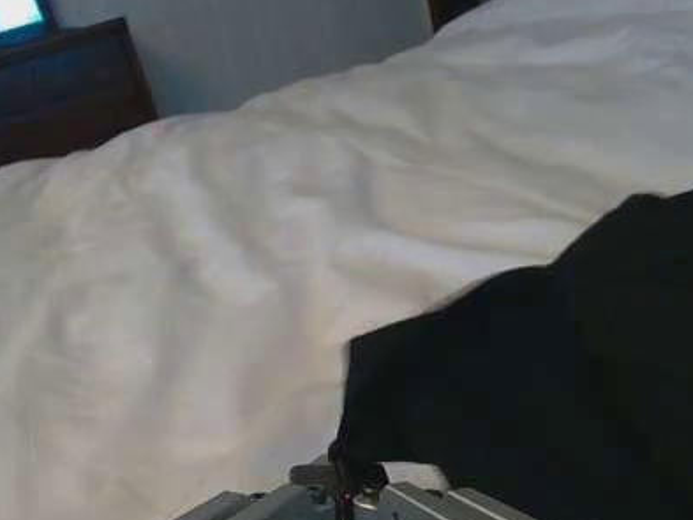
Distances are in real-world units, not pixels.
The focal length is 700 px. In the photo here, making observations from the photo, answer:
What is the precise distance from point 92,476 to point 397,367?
0.479 feet

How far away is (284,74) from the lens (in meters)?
3.50

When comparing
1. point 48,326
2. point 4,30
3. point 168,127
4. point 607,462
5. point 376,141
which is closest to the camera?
point 607,462

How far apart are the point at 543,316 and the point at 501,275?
47 mm

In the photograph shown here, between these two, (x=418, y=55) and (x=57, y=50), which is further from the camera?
(x=57, y=50)

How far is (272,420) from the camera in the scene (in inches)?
12.33

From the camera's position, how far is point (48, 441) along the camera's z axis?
1.080ft

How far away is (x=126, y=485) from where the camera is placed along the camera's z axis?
288mm

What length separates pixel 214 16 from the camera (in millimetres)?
3315

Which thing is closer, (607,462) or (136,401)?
(607,462)

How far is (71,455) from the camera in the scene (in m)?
0.32

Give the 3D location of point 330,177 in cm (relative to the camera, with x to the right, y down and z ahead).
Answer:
(-1.5, -7.6, 66.0)

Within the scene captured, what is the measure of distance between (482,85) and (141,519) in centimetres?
77.4

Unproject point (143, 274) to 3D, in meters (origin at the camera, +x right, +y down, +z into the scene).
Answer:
(-0.160, 0.011, 0.538)

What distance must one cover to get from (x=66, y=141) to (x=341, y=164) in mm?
2325

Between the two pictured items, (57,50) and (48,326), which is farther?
(57,50)

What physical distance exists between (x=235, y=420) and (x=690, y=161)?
363 mm

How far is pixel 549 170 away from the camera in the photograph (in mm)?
542

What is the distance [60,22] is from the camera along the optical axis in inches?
119.96

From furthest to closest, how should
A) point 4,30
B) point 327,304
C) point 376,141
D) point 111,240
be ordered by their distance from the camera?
point 4,30
point 376,141
point 111,240
point 327,304

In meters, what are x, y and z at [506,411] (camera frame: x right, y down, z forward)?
(0.061, 0.058, 0.267)

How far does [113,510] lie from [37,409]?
0.11 metres

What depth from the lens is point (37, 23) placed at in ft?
9.81
